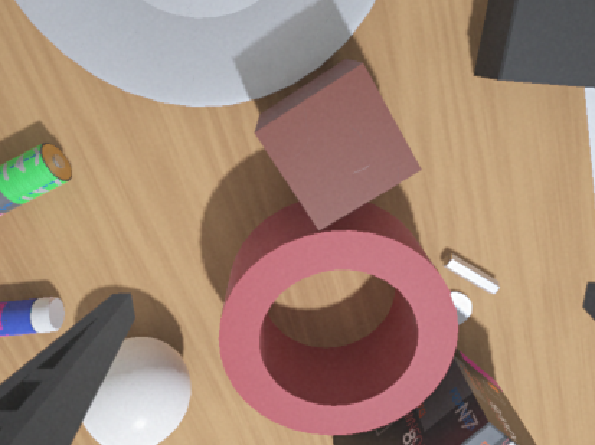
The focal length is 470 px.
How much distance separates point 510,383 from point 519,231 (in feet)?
0.341

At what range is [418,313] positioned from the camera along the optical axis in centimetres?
22.2

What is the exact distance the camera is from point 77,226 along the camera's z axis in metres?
0.252

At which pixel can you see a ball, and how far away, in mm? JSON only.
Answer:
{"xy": [140, 396], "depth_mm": 231}

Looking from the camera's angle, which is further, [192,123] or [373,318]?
[373,318]

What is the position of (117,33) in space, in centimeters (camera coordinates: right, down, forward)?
(-8.0, -8.4, 20.8)

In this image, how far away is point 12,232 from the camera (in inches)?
9.90

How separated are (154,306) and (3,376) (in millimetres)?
104

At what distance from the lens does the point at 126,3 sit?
0.208m

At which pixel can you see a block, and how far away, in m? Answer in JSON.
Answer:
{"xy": [336, 143], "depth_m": 0.190}

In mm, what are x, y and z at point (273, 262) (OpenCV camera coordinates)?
(-11, 18, 210)

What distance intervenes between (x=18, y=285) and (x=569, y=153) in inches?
12.05

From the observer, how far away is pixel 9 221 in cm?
24.9

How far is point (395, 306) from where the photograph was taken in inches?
10.61

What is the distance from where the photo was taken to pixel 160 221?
25.2 centimetres

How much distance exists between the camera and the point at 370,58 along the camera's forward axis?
0.741 ft

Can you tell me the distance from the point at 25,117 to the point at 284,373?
0.597ft

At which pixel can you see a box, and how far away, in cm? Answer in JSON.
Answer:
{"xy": [447, 441], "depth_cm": 23.2}
